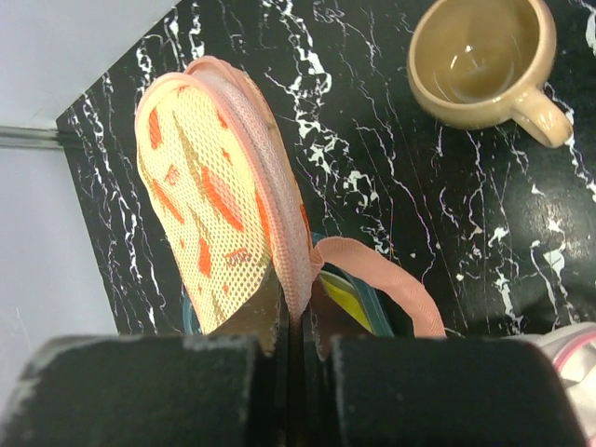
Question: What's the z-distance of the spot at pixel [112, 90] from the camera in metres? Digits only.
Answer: 0.587

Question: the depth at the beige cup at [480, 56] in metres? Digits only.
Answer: 0.315

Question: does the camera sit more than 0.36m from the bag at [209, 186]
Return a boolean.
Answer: False

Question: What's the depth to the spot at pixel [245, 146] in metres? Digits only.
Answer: 0.107

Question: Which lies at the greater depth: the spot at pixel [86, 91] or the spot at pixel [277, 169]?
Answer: spot at pixel [86, 91]

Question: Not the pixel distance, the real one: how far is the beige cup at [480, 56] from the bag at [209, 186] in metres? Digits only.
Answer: 0.285

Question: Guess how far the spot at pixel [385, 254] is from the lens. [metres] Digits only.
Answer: 0.390

